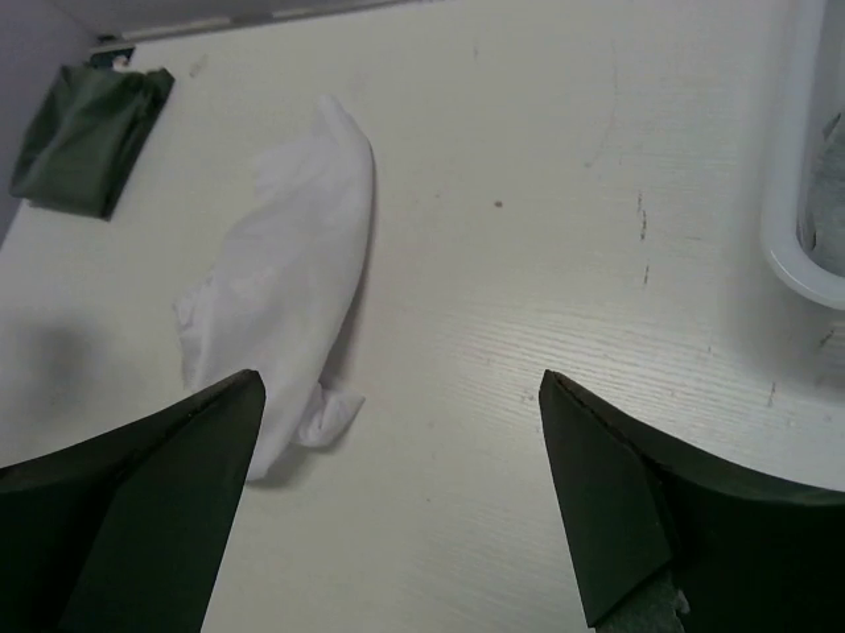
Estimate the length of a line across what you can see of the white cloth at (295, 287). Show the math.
True size ≈ 12.4 cm
Opposite edges: (201, 283), (355, 291)
Size in pixels = sqrt((355 - 201)^2 + (291 - 283)^2) = 154 px
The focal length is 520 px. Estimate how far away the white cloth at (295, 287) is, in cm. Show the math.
Distance = focal length * true size / size in pixels = 520 * 12.4 / 154 = 41.9 cm
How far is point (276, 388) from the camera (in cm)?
38.8
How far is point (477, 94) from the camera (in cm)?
45.4
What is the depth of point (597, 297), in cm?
36.0
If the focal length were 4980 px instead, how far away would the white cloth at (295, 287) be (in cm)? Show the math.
Distance = focal length * true size / size in pixels = 4980 * 12.4 / 154 = 401.0 cm
